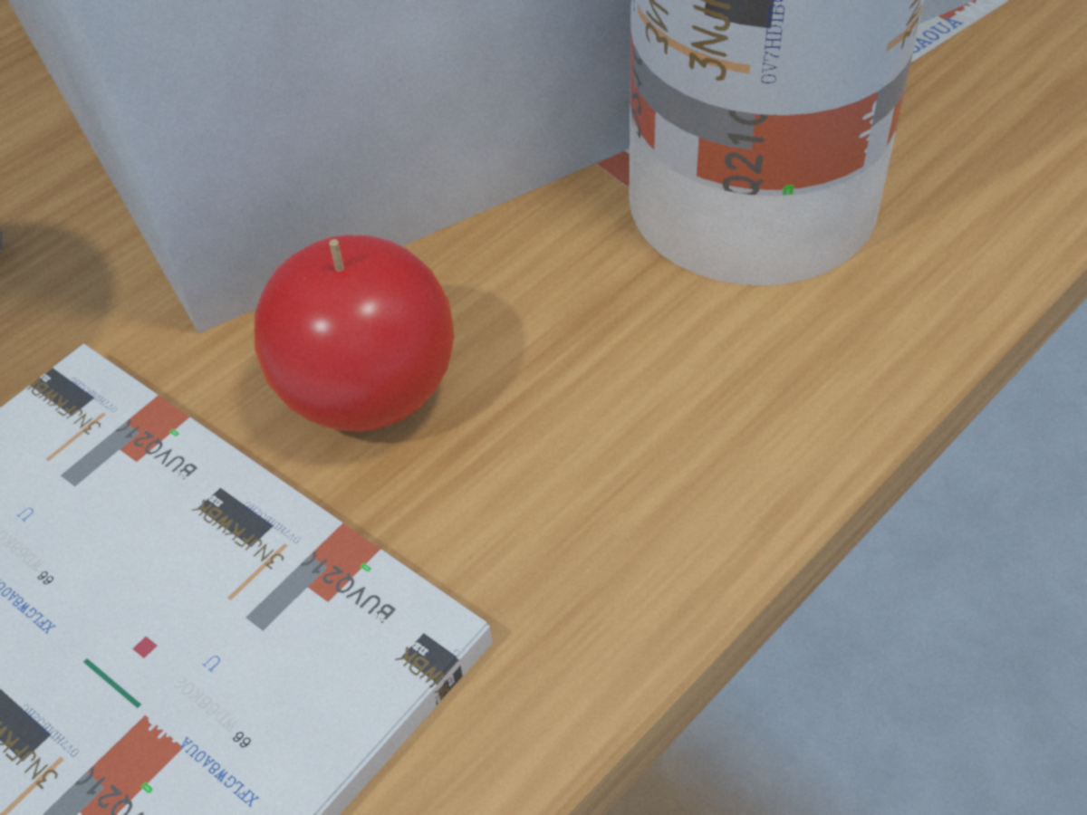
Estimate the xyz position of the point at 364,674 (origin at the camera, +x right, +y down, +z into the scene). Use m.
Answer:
(-0.047, 0.070, 0.338)

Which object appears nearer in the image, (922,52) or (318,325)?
(318,325)

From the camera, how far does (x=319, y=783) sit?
0.320 meters

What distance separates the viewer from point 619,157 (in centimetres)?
47.7

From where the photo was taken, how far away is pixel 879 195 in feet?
1.416

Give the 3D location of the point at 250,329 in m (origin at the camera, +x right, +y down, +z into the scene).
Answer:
(-0.098, -0.026, 0.431)

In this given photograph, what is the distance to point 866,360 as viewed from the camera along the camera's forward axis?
1.348 ft

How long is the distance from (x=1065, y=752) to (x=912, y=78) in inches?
29.06

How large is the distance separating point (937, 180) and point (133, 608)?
1.008ft

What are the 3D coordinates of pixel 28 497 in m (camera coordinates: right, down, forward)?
(-0.151, 0.026, 0.378)

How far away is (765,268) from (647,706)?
0.521ft

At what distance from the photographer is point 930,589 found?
114.6 cm

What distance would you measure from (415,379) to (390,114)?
9.3 cm

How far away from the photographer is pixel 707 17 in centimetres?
36.0

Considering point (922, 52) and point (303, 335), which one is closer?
point (303, 335)

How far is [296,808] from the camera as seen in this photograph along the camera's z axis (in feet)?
1.036

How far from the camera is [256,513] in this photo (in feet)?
1.218

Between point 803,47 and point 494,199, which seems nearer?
point 803,47

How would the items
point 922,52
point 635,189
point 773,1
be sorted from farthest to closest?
point 922,52 > point 635,189 > point 773,1

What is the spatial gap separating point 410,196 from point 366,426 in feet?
0.316

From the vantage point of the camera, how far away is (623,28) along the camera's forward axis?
1.435 feet

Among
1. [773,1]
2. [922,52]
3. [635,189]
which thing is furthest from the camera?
[922,52]

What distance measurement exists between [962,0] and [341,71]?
27.5 centimetres
